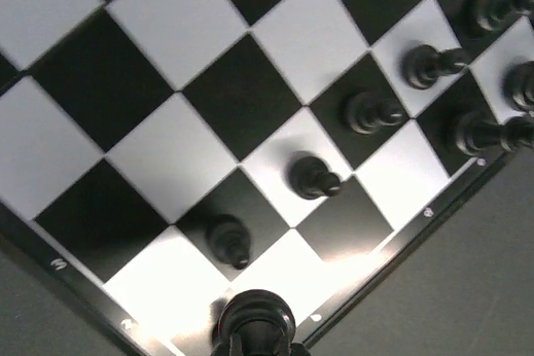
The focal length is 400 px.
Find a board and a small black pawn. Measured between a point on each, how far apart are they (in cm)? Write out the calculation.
Board: pixel (112, 112), depth: about 12.7 cm
Small black pawn: pixel (426, 64), depth: about 14.1 cm
Gap across the image: about 10.8 cm
Depth gap = 14.1 - 12.7 = 1.4 cm
Total distance = sqrt(gap across the image^2 + depth gap^2) = sqrt(10.8^2 + 1.4^2) = 10.9 cm
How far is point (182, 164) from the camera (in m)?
0.14
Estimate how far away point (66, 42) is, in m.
0.12
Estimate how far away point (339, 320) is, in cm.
16.8
